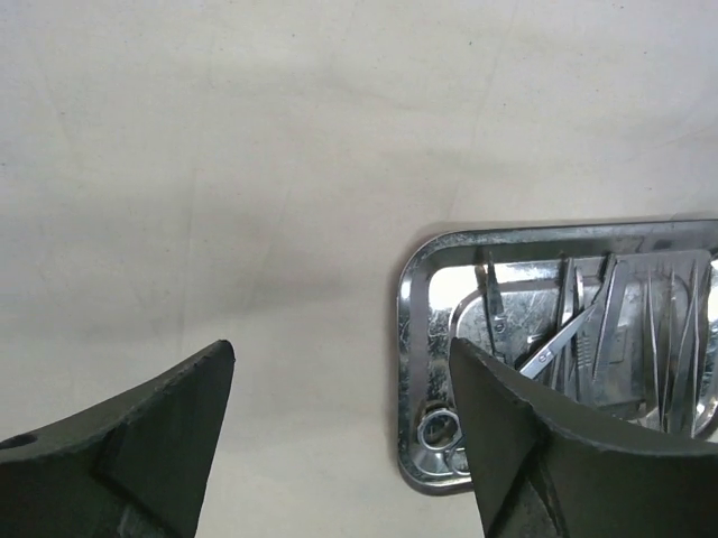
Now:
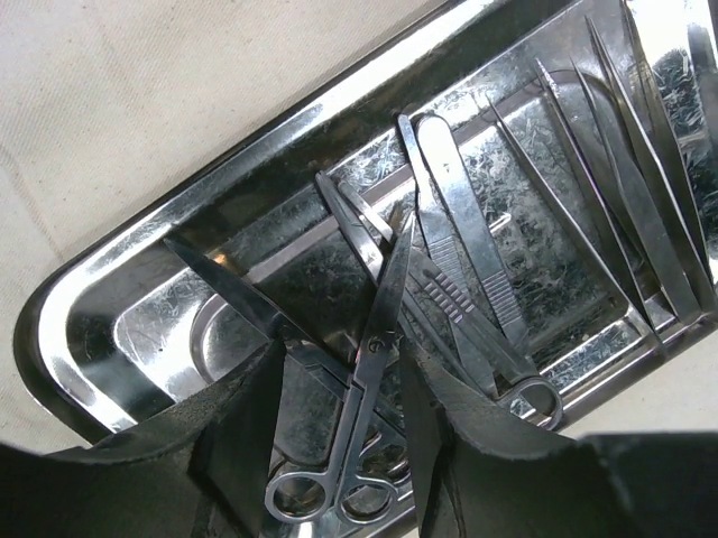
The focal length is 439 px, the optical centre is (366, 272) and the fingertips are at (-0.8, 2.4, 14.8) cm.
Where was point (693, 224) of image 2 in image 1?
[698, 382]
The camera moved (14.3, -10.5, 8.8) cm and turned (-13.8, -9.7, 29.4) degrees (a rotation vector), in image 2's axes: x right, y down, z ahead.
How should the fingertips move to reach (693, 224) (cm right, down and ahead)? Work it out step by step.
In image 1: (698, 382)
Lens distortion: small
With the camera's turn undone = (698, 382) rotated by (13.8, 9.7, -29.4) degrees = (824, 58)
Shift in y = 58 − 224 = -166 px
Pixels from centre = 58 − 272 = -214 px
Depth = (focal length × move down − pixels from centre × move ahead) / shift = (439 × (-10.5) − (-214) × 8.8) / (-166) = (-4609.5 − (-1883.2)) / (-166) = -2726.3 / (-166) = 16.4 cm
Right of the camera ≈ 12.4 cm
Down from the camera ≈ -1.8 cm
From the fingertips = (right, down, depth) − fingertips = (12.4, -1.8, 16.4) − (-0.8, 2.4, 14.8) = (13.2, -4.2, 1.6) cm
Is that point where the fingertips would close? no
